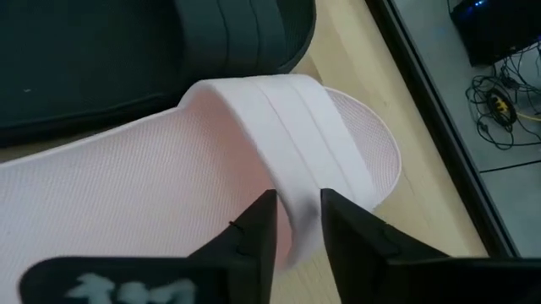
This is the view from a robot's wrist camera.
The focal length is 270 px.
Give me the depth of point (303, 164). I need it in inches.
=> Around 5.1 in.
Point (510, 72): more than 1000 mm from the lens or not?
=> yes
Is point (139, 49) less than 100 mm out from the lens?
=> no
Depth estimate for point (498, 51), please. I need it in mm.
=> About 1867 mm from the camera.
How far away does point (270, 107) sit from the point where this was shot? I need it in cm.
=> I'd estimate 13.3 cm.
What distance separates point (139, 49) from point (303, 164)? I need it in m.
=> About 0.101 m, straight-line.
